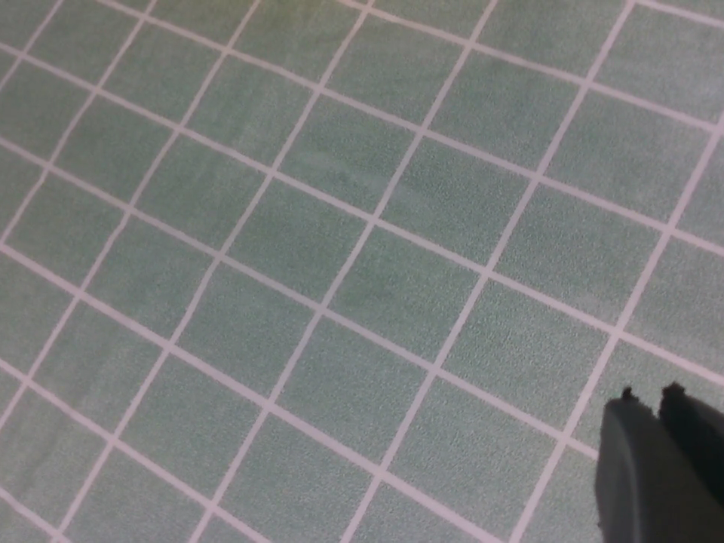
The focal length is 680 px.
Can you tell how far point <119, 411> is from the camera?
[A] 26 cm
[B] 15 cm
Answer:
[A]
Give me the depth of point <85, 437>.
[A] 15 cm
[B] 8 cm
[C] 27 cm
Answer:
[C]
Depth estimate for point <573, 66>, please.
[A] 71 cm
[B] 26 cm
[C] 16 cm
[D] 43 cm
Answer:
[B]
